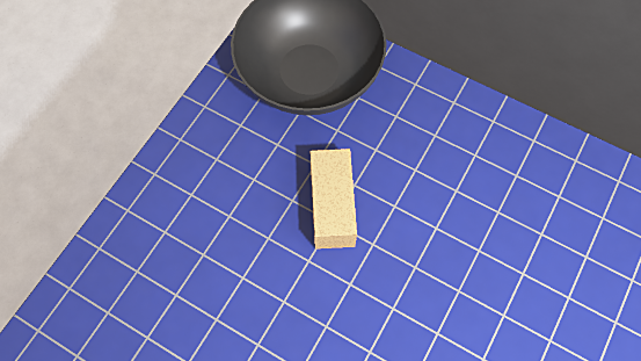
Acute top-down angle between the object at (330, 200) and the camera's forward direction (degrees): 3°
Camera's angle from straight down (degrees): 24°
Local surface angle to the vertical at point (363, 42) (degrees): 42°
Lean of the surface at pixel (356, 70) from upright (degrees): 55°
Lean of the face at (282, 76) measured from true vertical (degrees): 86°
